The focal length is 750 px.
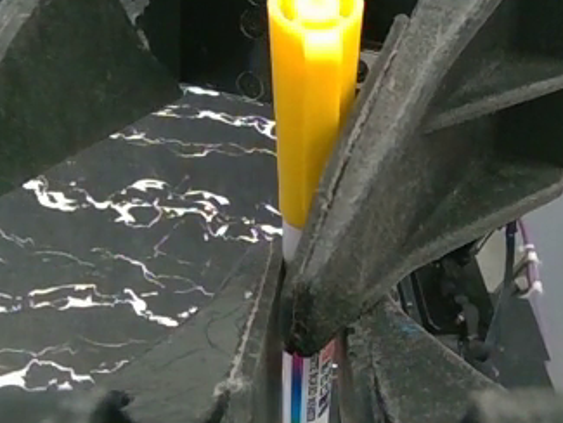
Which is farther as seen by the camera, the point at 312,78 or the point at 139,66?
the point at 139,66

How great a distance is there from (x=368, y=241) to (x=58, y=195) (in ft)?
1.620

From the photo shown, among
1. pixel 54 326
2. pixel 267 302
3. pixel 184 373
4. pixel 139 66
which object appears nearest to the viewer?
pixel 184 373

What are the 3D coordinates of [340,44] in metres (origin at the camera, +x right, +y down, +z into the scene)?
(0.008, -0.022, 0.098)

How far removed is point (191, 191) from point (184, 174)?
0.021 metres

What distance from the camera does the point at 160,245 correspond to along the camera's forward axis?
568 mm

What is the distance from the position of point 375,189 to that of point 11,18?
0.066 meters

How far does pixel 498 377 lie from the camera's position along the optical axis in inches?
23.18

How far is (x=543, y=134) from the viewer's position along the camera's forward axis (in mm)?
143

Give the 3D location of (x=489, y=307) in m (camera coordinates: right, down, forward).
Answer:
(0.175, 0.080, 0.626)

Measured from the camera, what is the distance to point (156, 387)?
0.082m

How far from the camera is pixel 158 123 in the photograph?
2.153 ft

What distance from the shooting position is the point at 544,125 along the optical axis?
0.142 meters

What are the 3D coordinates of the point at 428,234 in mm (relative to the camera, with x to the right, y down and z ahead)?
(24, 4, 122)

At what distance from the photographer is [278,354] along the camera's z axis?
4.79 inches

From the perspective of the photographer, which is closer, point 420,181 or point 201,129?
point 420,181

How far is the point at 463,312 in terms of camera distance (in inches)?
24.09

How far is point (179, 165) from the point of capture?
631 millimetres

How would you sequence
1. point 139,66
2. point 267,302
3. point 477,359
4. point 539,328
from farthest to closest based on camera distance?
point 539,328
point 477,359
point 139,66
point 267,302

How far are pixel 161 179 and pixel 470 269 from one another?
0.273 m

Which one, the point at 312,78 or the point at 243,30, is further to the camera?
the point at 243,30

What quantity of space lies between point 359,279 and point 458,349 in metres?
0.515
